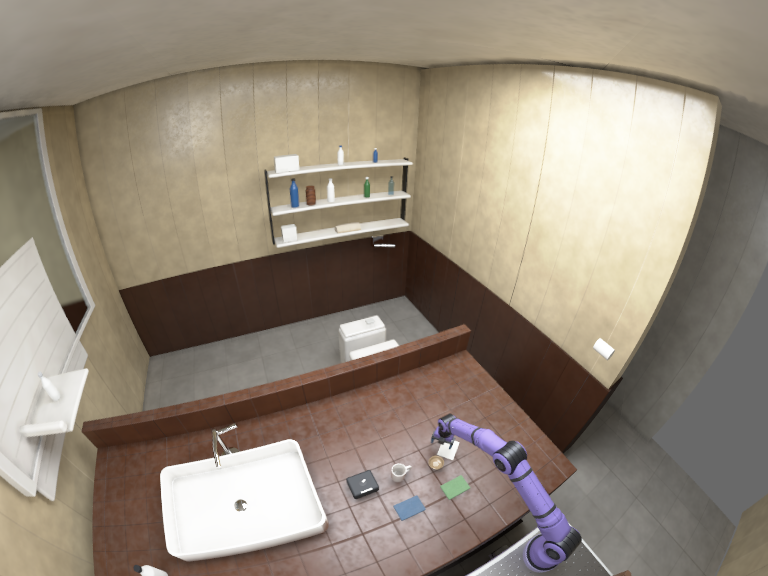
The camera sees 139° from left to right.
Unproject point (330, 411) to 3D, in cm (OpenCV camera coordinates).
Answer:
(-30.6, 70.6, 169.9)

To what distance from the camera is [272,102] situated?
2385 mm

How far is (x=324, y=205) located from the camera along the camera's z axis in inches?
107.97

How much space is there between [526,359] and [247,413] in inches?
83.79

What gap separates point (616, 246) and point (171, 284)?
3806 millimetres

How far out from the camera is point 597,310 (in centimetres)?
173.0

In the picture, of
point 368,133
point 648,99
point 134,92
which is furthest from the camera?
point 368,133

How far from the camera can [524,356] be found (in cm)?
242.5

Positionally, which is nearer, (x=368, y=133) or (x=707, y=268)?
(x=707, y=268)

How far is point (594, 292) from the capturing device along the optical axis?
1732 millimetres

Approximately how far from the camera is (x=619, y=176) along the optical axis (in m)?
1.38

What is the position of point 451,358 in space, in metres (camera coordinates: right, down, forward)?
(0.461, 0.482, 2.092)

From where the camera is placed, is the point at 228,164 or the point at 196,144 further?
the point at 228,164

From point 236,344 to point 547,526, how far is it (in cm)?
341.6

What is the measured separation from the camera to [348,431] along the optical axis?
5.223ft

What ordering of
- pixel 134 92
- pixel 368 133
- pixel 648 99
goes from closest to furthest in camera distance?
1. pixel 648 99
2. pixel 134 92
3. pixel 368 133

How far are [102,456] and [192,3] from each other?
7.564 feet

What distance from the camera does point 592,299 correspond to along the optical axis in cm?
175.6

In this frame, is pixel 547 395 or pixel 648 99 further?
pixel 547 395

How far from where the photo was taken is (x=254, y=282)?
322.0 cm

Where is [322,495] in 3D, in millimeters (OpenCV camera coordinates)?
(-293, 987, 1263)

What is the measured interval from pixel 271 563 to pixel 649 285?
2.37m

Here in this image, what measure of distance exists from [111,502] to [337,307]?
3.20m
